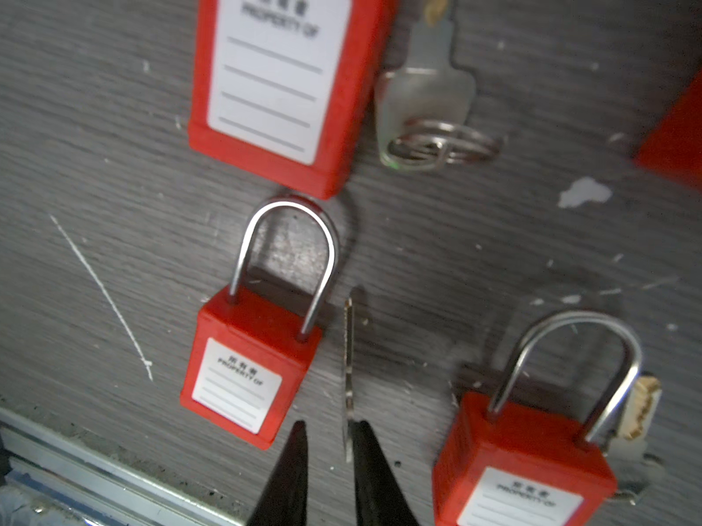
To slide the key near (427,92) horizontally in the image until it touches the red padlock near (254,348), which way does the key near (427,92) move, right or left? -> Left
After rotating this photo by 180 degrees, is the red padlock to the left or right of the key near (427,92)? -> Right
